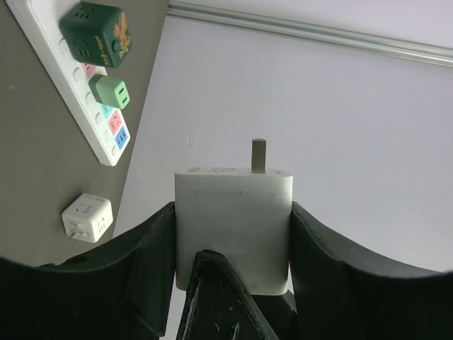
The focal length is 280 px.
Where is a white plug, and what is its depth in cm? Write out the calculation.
Pixel: (87, 219)
Endpoints: (62, 213), (112, 222)
Size in the image = sqrt((112 - 62)^2 + (222 - 213)^2) = 51 px
Actual size ≈ 8.2 cm
Distance = focal length * actual size / size in the image = 280 * 8.2 / 51 = 45.0 cm
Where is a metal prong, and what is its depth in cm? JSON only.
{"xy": [258, 144], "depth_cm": 13.4}
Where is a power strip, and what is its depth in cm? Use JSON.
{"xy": [101, 123], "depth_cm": 45.2}
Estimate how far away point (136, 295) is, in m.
0.082
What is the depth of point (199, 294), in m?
0.118
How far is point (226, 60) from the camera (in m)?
0.714
